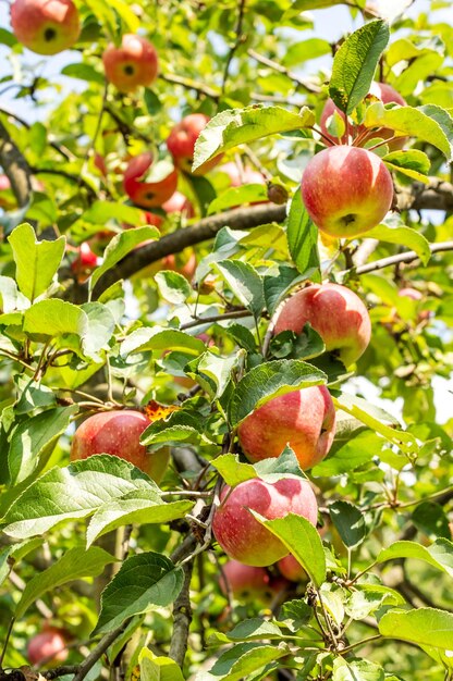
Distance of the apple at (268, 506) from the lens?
It's about 837mm away.

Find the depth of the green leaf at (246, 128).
About 911mm.

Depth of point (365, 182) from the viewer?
Close to 918mm.

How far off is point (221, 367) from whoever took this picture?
Approximately 864mm.

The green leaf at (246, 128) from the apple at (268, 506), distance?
Best guess: 276mm.

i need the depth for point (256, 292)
Depth: 978mm.

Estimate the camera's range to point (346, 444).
Point (346, 444) sits about 1040mm away.

